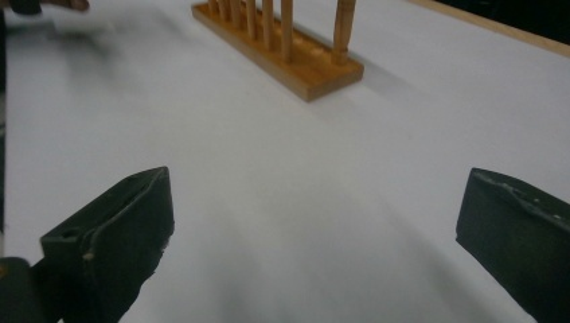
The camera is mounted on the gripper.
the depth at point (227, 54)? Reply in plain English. 31.3 centimetres.
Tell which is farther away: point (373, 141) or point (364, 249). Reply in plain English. Point (373, 141), I'd say.
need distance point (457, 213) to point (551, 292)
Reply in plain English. They're about 11.9 centimetres apart.
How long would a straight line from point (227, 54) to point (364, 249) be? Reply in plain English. Roughly 24.8 centimetres.
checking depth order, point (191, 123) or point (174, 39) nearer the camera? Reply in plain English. Point (191, 123) is nearer.
